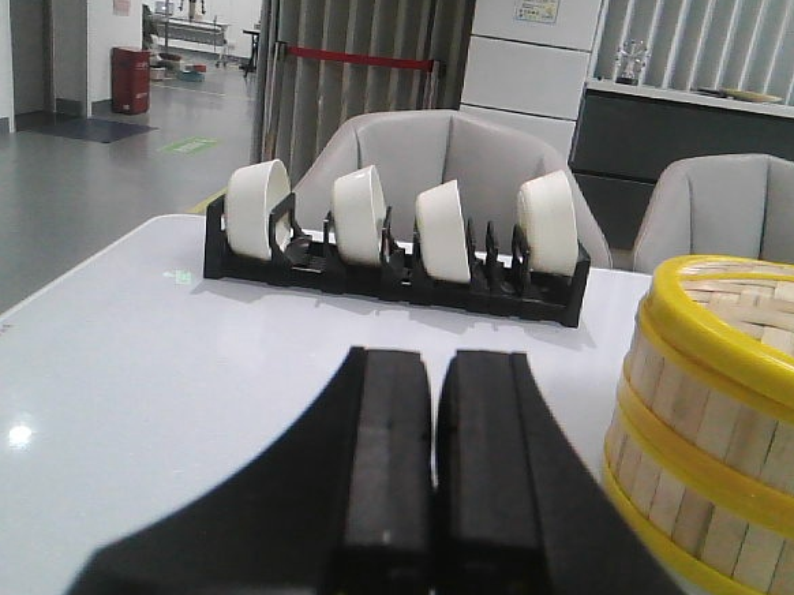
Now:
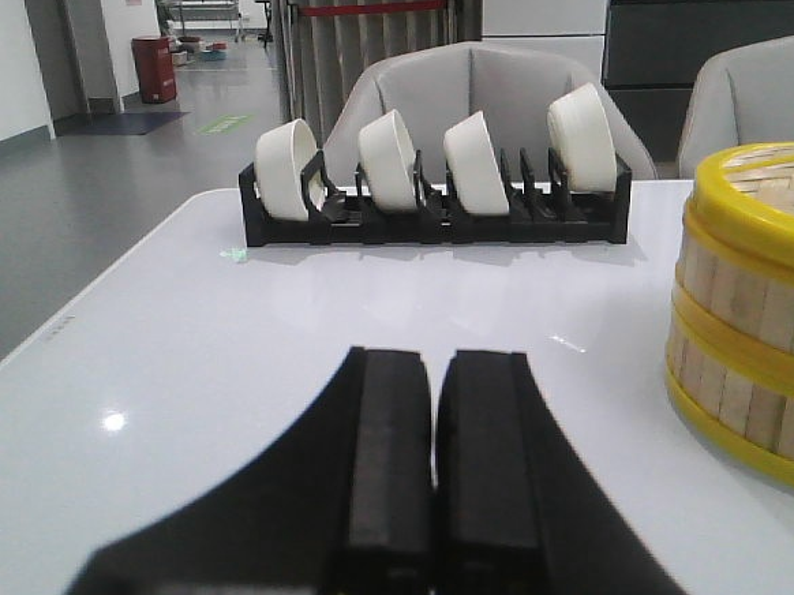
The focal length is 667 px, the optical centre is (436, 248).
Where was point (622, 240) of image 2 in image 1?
[574, 325]
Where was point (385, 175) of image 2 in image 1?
[354, 227]
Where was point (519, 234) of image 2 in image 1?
[476, 303]
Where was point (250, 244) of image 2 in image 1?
[206, 276]
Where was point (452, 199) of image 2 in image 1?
[415, 260]
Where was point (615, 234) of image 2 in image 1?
[568, 317]
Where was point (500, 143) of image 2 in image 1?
[468, 212]
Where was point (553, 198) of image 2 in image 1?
[513, 273]
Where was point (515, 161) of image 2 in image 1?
[481, 232]
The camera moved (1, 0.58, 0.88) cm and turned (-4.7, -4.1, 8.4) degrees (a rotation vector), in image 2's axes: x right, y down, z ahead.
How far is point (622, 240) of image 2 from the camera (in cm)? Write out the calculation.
Match in image 1: (574, 325)
Lens distortion: small
With the camera's turn undone = (574, 325) rotated by (4.7, 4.1, -8.4) degrees = (630, 246)
Disparity in x = 630 − 622 = 8 px, too small to triangulate
Depth by eye ≈ 69.4 cm
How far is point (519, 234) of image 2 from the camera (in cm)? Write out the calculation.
Match in image 1: (476, 303)
Lens distortion: small
With the camera's turn undone = (476, 303) rotated by (4.7, 4.1, -8.4) degrees = (528, 239)
Disparity in x = 528 − 519 = 9 px, too small to triangulate
Depth by eye ≈ 69.6 cm
